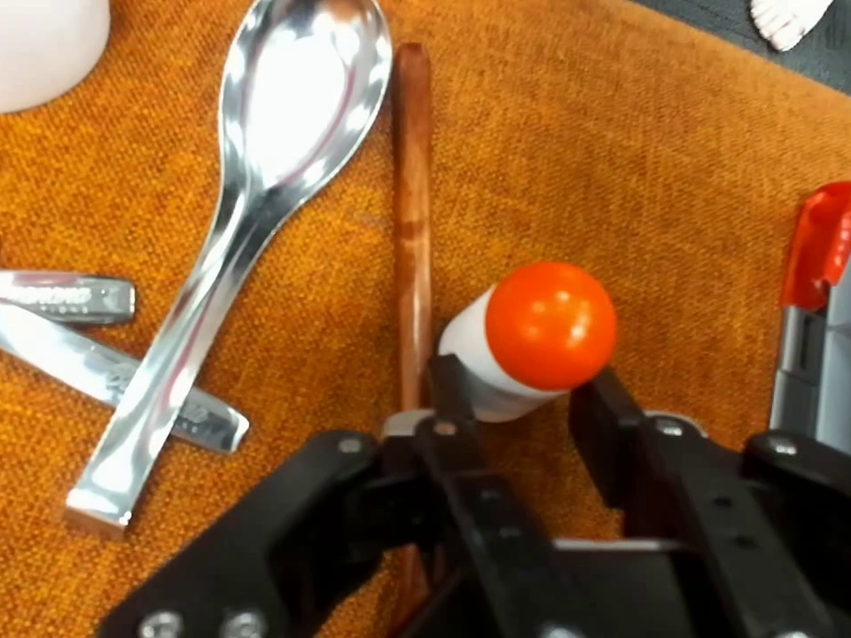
Which direction, right or left as seen by the camera, moves the shiny spoon at pixel <304, 82> horizontally farther from the bottle at pixel <533, 335>?
=> Left.
If you're looking at the shiny spoon at pixel <304, 82> in the image and want to look at the bottle at pixel <533, 335> next, which way do you shift your gaze, left or right?
=> Right.
